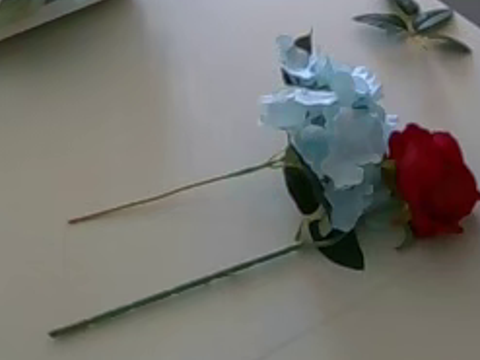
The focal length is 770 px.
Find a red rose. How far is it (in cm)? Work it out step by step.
Location: (438, 187)
Edge pixels: (414, 125), (455, 232)
Size in the image = sqrt((455 - 414)^2 + (232 - 125)^2) = 115 px
True size ≈ 8.8 cm
Distance from the camera = focal length * true size / size in the image = 770 * 8.8 / 115 = 58.9 cm
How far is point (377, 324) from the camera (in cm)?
54.6
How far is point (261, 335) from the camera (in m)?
0.546
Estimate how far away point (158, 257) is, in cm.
60.8
